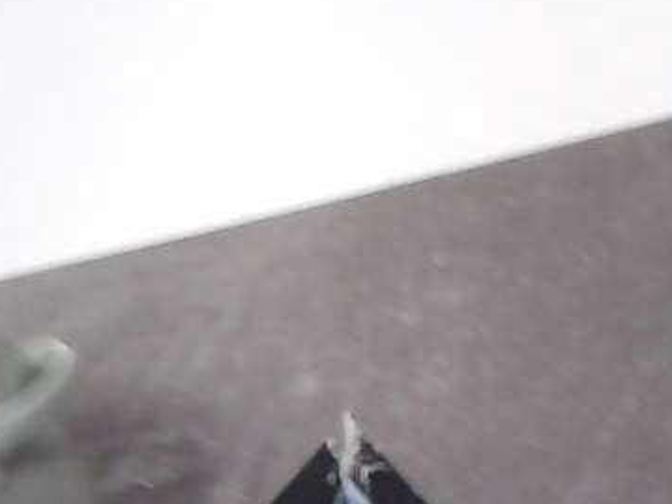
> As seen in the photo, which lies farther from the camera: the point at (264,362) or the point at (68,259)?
The point at (68,259).
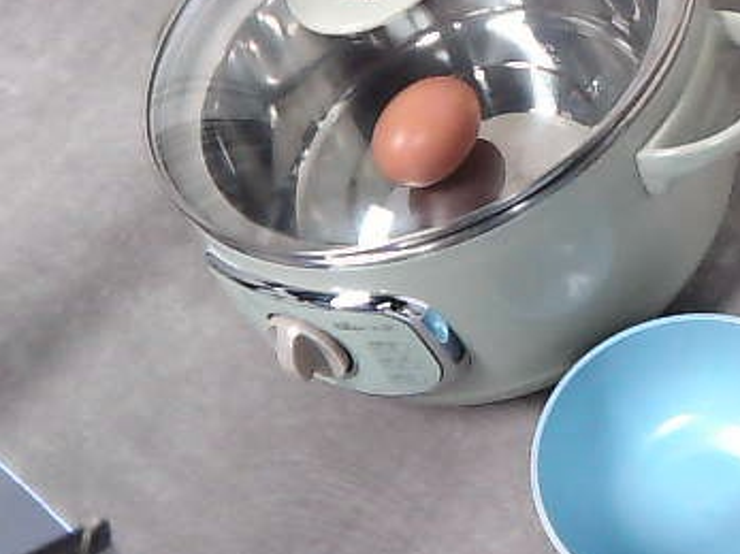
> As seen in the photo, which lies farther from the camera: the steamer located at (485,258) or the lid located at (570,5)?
The lid.
